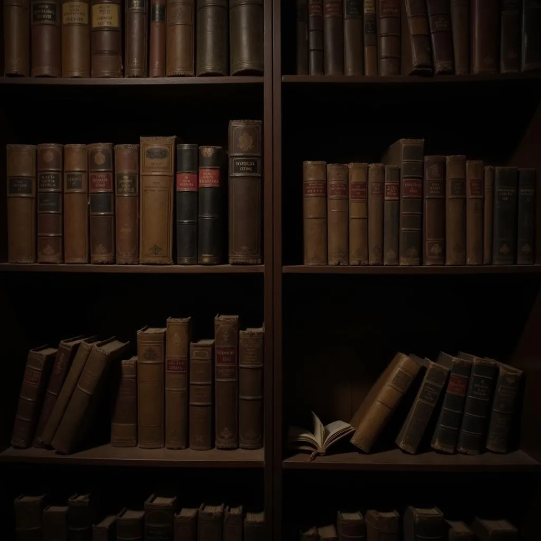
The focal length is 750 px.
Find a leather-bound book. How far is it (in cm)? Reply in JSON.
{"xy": [245, 192], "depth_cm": 138.5}
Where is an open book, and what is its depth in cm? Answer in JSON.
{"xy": [318, 436], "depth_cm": 143.9}
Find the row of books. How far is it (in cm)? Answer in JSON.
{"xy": [137, 202], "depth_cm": 141.4}
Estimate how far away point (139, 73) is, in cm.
139.1
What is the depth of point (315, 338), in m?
1.601
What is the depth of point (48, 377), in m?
1.446
